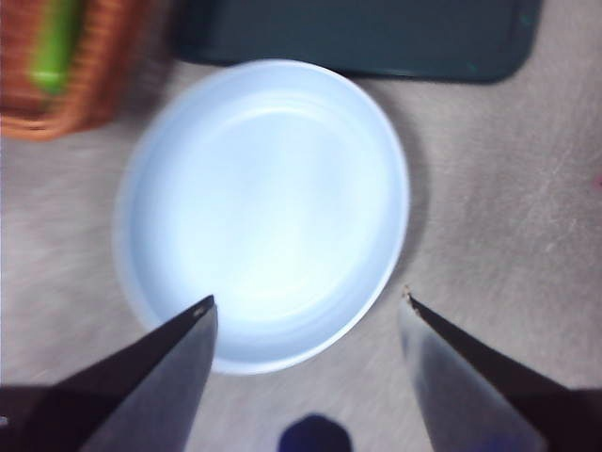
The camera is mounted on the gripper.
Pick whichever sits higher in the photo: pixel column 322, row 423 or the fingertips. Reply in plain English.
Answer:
In the photo, the fingertips appear higher than pixel column 322, row 423.
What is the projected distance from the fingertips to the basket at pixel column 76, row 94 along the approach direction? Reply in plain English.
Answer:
Ignoring sideways offset, the basket at pixel column 76, row 94 is ahead of the fingertips along the tool axis by 19.8 centimetres.
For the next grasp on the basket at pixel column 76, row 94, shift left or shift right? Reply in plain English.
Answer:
To reach the basket at pixel column 76, row 94, the hand has to go left.
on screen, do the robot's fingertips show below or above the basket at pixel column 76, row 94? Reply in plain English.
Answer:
The robot's fingertips appear below the basket at pixel column 76, row 94 in the shot.
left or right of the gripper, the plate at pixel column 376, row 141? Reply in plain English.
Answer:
With the gripper as reference, the plate at pixel column 376, row 141 sits to the right.
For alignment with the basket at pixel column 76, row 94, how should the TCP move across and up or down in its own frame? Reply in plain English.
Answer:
In gripper coordinates, pointing the fingers straight at the basket at pixel column 76, row 94 calls for a shift of 15.8 centimetres left and 5.0 centimetres up.
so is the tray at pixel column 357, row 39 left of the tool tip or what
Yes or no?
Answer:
No.
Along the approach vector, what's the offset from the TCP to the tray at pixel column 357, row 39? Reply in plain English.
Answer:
Counting only the direction the gripper points, the tray at pixel column 357, row 39 is ahead of the jaw tips by 21.7 centimetres.
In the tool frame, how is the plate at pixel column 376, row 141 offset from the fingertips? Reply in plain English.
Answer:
Using the gripper's own axes, the move from the fingertips to the plate at pixel column 376, row 141 is 4.2 centimetres right, 2.5 centimetres up and 16.1 centimetres forward.
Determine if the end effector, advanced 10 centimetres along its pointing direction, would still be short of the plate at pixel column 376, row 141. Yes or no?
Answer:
Yes.
